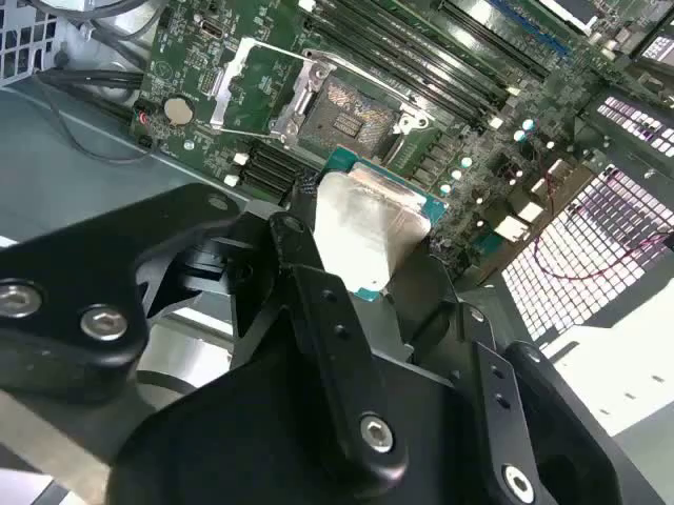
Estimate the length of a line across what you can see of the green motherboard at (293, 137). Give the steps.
Real size: about 32.8 cm
Edges: (137, 137), (573, 137)
Size in pixels = 573 - 137 = 436 px
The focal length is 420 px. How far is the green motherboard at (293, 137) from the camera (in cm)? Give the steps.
Distance = focal length * real size / size in pixels = 420 * 32.8 / 436 = 31.6 cm
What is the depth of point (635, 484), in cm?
8.0
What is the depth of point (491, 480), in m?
0.064
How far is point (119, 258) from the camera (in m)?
0.072
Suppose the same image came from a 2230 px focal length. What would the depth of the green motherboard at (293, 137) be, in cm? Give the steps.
Distance = focal length * real size / size in pixels = 2230 * 32.8 / 436 = 167.8 cm
